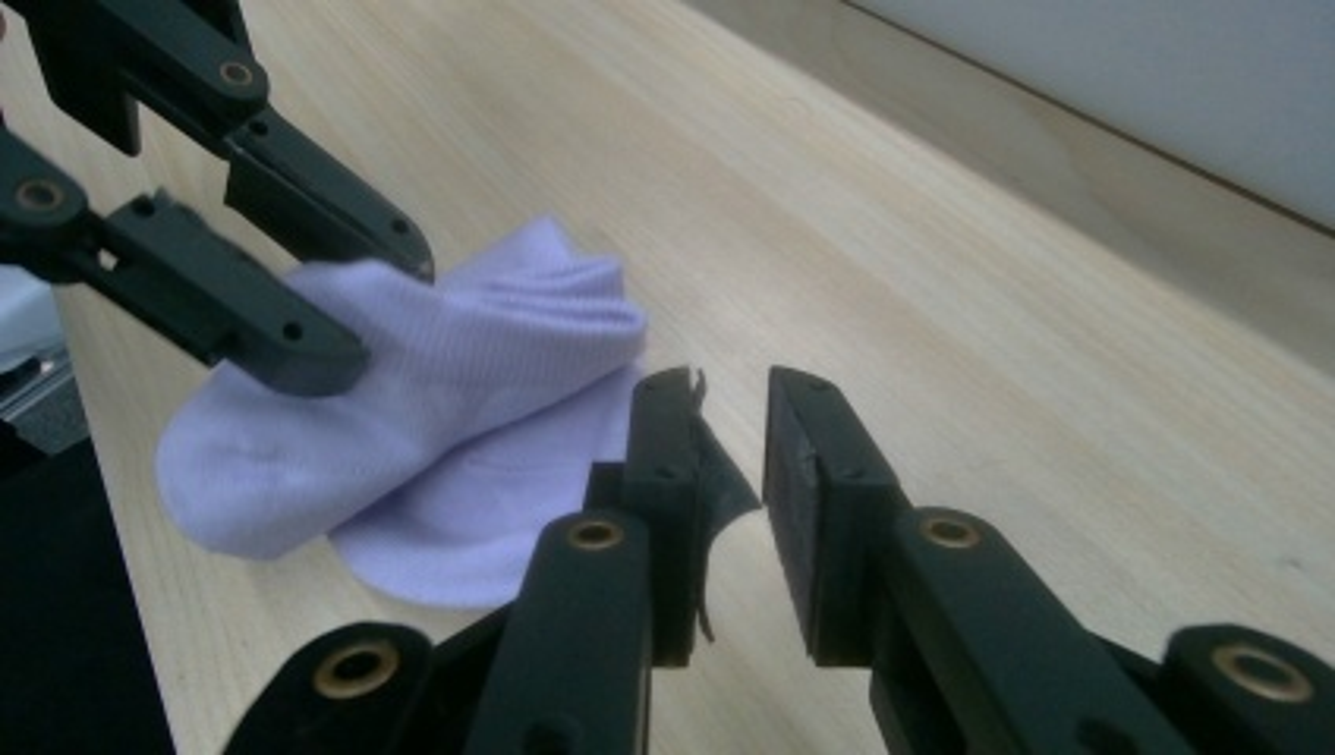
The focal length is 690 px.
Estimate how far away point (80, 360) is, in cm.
21.4
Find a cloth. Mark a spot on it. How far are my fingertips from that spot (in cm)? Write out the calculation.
Where the fingertips would meet: at (720, 417), depth ≈ 11.2 cm
Cloth: at (492, 341), depth ≈ 13.8 cm
Forward = object depth - fingertip depth = 13.8 - 11.2 = 2.6 cm
Right of the fingertips ≈ -4.4 cm
Down from the fingertips ≈ -1.4 cm
Distance = sqrt(forward^2 + right^2 + down^2) = sqrt(2.6^2 + (-4.4)^2 + (-1.4)^2) = 5.3 cm
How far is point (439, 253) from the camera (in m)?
0.204
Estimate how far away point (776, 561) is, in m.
0.143
